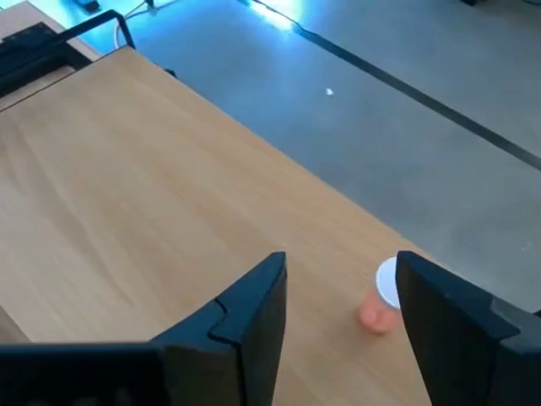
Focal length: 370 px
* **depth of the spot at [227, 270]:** 24.0 cm.
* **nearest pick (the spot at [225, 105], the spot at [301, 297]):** The spot at [301, 297].
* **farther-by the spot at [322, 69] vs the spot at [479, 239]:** 53.2 cm.
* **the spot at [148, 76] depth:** 33.7 cm.
